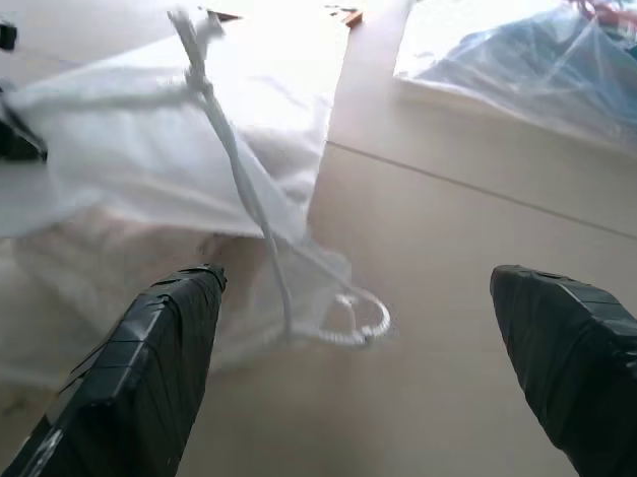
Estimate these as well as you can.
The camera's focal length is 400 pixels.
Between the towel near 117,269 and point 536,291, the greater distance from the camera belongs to the towel near 117,269.
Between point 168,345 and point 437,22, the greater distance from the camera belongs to point 437,22.
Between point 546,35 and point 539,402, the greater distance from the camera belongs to point 546,35.
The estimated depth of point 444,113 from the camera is 335mm.
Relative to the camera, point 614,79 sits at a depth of 301mm.
